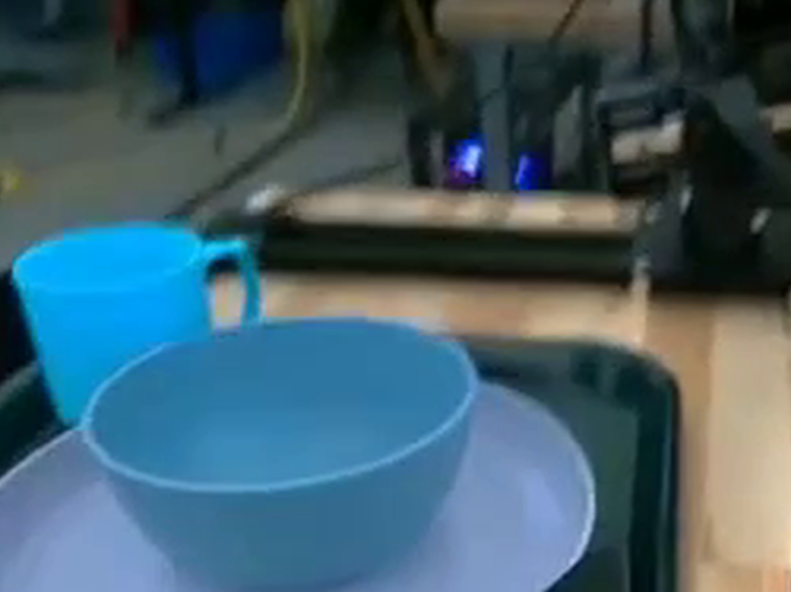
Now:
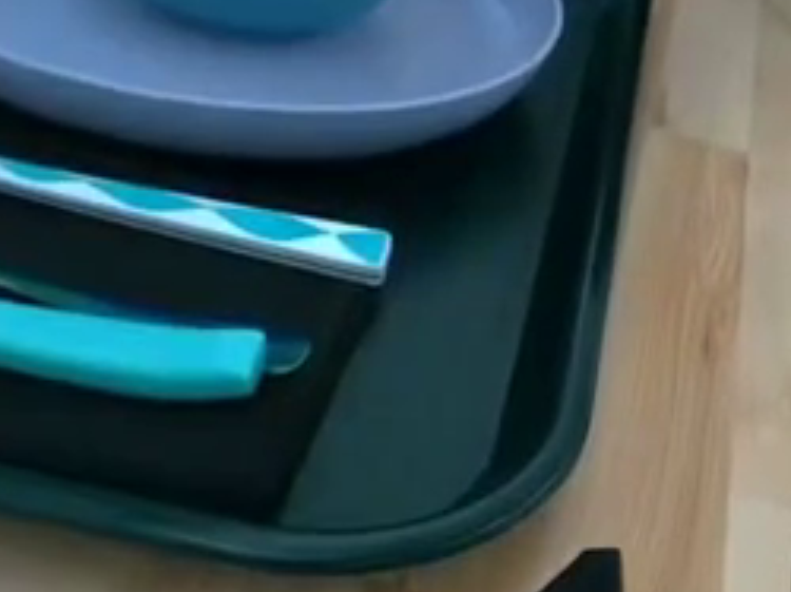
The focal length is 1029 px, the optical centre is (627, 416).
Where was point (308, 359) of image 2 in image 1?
out of view
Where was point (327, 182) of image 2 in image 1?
out of view
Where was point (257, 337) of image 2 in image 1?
out of view
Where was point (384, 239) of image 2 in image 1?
out of view
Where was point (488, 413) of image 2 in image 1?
out of view
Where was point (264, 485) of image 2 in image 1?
out of view
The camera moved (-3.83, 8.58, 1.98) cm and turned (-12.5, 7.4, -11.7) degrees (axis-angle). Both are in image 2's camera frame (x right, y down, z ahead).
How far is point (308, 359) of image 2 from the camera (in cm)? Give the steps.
Same point in image 1: out of view, so can't triangulate
Depth ≈ 25.0 cm
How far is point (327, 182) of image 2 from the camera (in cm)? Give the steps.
Same point in image 1: out of view, so can't triangulate
Depth ≈ 31.4 cm
